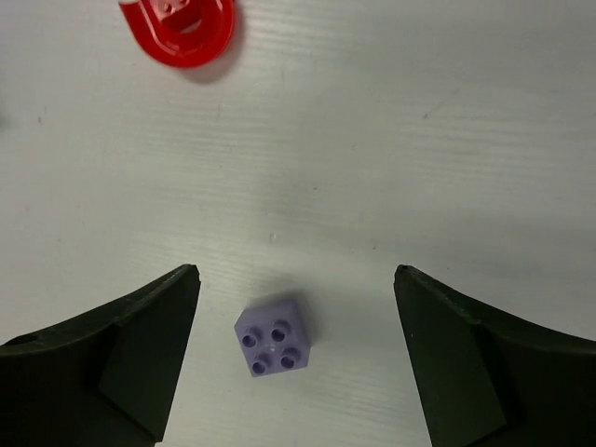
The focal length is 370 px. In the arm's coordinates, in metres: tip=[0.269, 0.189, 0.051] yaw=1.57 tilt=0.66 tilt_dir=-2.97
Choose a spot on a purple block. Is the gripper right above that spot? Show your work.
Purple block: pixel (272, 334)
Spot straight below the gripper: (307, 243)
Gap right in the picture ~ -0.016 m
Gap up in the picture ~ -0.044 m
Picture right, in the arm's axes = (cos(yaw), sin(yaw)) = (cos(1.57), sin(1.57)) = (0.001, 1.000)
Picture up, in the arm's axes = (-sin(yaw), cos(yaw)) = (-1.000, 0.001)
Move = gap right * picture right + gap up * picture up = -0.016 * (0.001, 1.000) + (-0.044) * (-1.000, 0.001) = (0.044, -0.016) m
Goal = tip + move = (0.269, 0.189) + (0.044, -0.016) = (0.313, 0.173) m
Length of the move = sqrt(0.044**2 + (-0.016)**2) = 0.047 m
Lined up (within 0.02 m)? 0.047 >= 0.02, so no
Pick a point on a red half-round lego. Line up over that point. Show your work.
Red half-round lego: pixel (182, 33)
Spot straight below the gripper: (307, 243)
Gap right in the picture ~ -0.055 m
Gap up in the picture ~ 0.102 m
Picture right, in the arm's axes = (cos(yaw), sin(yaw)) = (cos(1.57), sin(1.57)) = (0.001, 1.000)
Picture up, in the arm's axes = (-sin(yaw), cos(yaw)) = (-1.000, 0.001)
Move = gap right * picture right + gap up * picture up = -0.055 * (0.001, 1.000) + 0.102 * (-1.000, 0.001) = (-0.102, -0.055) m
Goal = tip + move = (0.269, 0.189) + (-0.102, -0.055) = (0.167, 0.134) m
Length of the move = sqrt((-0.102)**2 + (-0.055)**2) = 0.116 m
Lined up to begin with (within 0.02 m)? 0.116 >= 0.02, so no
